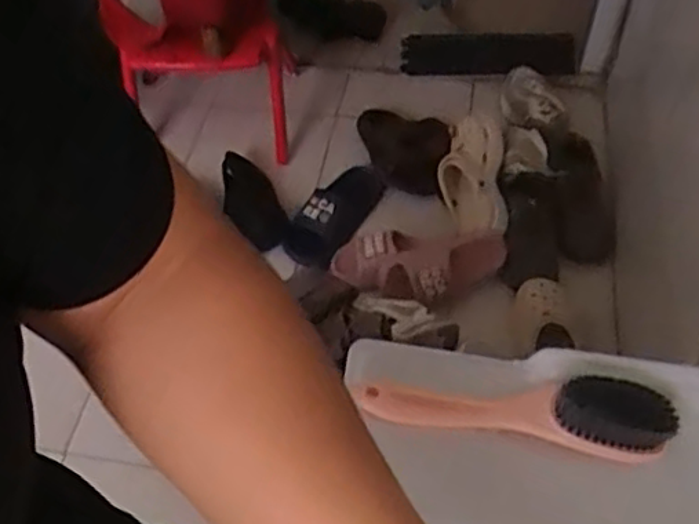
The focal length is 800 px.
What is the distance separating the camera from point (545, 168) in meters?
1.553

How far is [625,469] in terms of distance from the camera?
1.606 feet

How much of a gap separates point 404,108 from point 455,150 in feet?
0.808

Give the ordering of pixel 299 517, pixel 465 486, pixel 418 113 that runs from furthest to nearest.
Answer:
pixel 418 113, pixel 465 486, pixel 299 517

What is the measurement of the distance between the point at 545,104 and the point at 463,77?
21.8 centimetres

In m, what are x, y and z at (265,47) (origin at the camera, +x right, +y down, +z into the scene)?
(-0.176, -0.448, 1.659)

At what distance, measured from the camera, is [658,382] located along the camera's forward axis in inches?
20.43

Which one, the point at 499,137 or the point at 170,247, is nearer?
the point at 170,247

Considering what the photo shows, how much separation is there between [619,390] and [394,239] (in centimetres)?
108.8

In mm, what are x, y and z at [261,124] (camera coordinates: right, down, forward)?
(-205, -319, 1845)

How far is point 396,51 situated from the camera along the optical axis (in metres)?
2.144

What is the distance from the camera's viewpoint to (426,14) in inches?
97.16

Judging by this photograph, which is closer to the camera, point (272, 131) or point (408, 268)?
point (408, 268)

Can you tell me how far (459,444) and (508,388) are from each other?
56 mm

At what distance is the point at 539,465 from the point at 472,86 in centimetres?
153.2

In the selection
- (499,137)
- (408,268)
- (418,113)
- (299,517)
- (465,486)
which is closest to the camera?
(299,517)

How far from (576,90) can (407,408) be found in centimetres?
178.5

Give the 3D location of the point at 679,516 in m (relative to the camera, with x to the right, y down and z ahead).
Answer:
(0.193, 0.149, 0.474)

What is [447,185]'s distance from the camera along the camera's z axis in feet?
5.454

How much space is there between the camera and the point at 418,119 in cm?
183.1

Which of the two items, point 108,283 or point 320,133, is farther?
point 320,133

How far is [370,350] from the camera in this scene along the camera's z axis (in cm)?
54.1

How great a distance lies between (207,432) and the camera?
1.039 feet
